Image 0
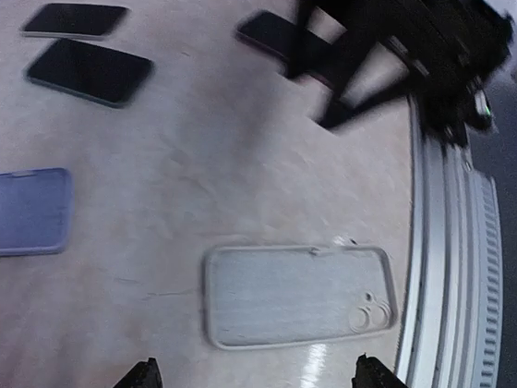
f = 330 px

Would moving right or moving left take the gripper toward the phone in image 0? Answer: left
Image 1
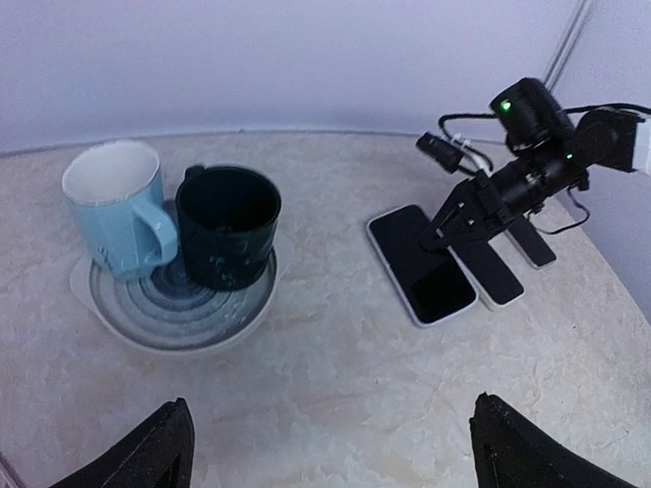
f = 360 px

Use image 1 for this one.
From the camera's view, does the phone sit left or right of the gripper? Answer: right
